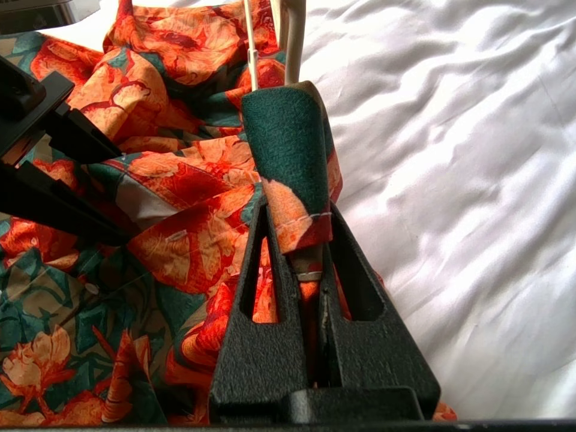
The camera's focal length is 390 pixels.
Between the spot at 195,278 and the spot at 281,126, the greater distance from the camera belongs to the spot at 195,278.
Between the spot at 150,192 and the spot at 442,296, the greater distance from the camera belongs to the spot at 442,296.
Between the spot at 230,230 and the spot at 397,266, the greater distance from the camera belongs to the spot at 397,266.
